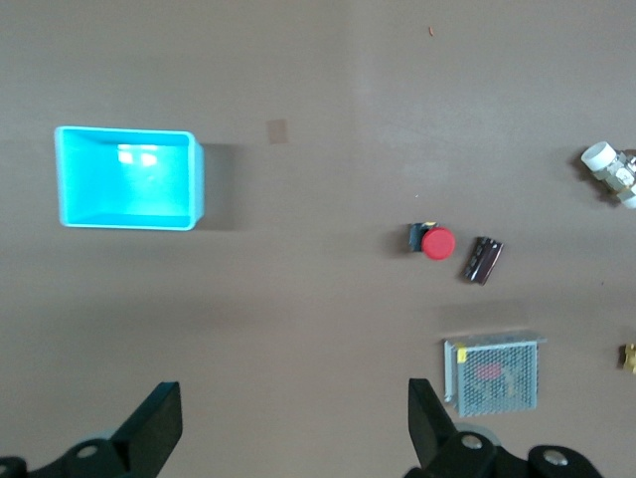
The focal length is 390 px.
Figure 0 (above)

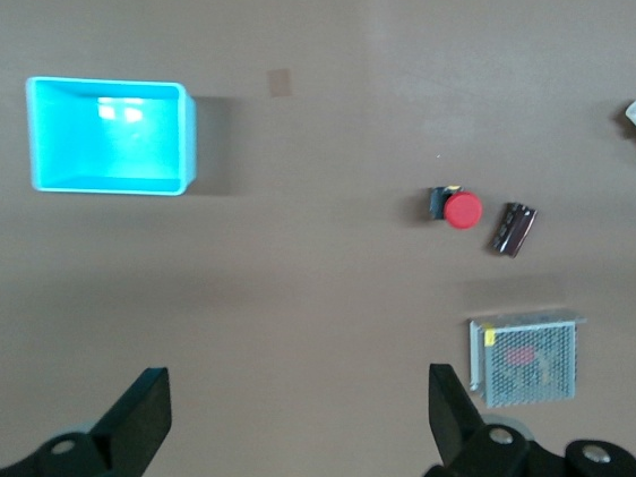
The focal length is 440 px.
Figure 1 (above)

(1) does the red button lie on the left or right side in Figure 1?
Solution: right
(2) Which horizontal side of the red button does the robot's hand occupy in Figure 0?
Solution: left
